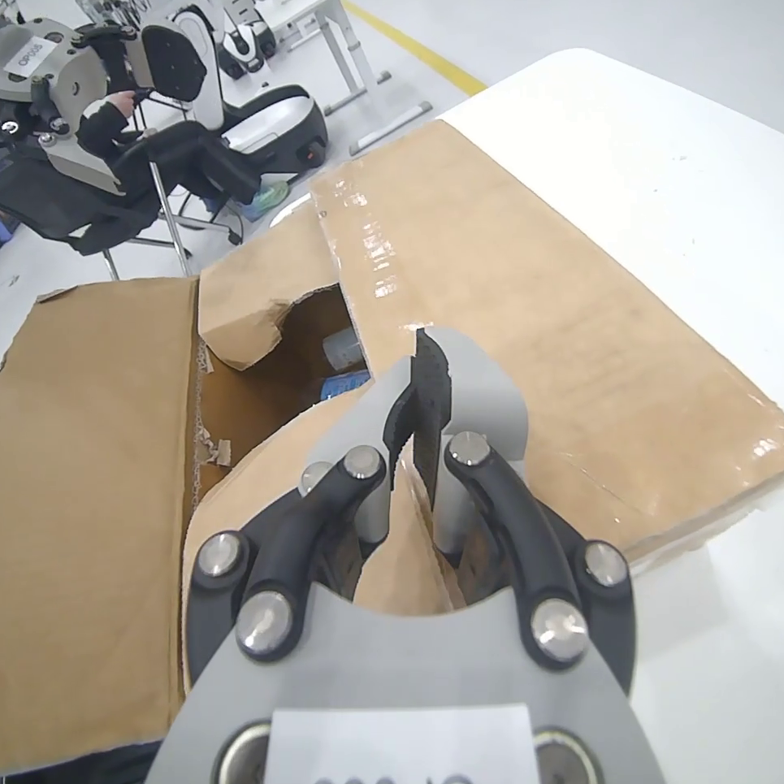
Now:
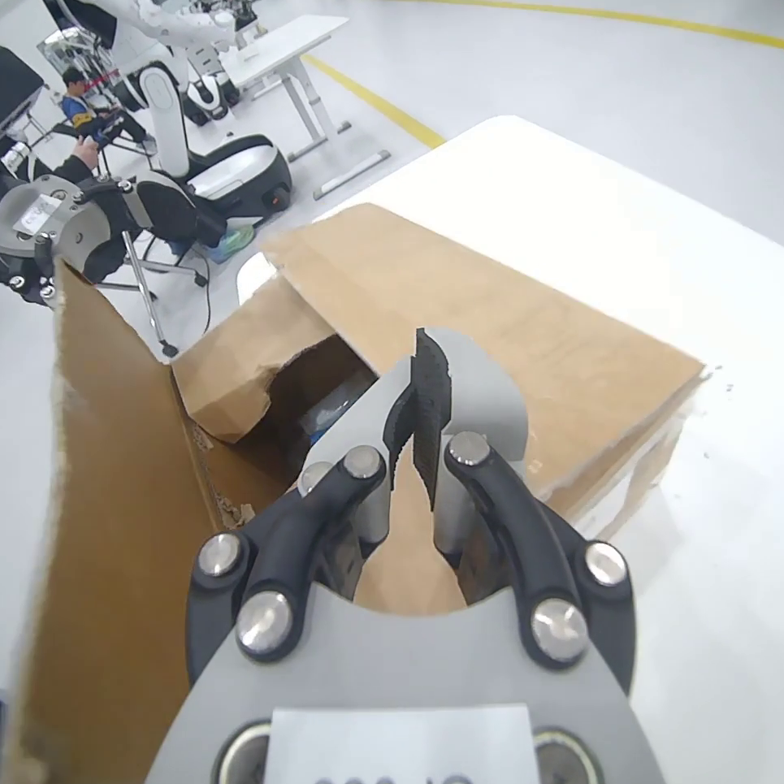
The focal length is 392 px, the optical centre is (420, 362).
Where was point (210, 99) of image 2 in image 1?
[245, 50]
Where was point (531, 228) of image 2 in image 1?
[608, 176]
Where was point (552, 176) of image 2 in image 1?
[632, 116]
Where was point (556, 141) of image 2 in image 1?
[637, 77]
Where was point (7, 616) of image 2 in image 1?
hidden
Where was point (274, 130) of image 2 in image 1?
[310, 82]
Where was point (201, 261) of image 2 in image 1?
[235, 218]
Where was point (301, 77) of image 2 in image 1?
[340, 20]
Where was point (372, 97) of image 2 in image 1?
[414, 46]
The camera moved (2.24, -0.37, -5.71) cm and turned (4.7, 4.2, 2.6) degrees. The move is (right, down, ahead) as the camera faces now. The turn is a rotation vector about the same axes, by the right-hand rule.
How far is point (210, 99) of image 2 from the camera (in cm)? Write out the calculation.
In image 1: (245, 50)
Lens distortion: too large to triangulate
Depth by eye: about 339.9 cm
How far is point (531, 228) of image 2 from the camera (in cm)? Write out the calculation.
In image 1: (608, 176)
Lens distortion: too large to triangulate
Depth by eye: about 50.5 cm
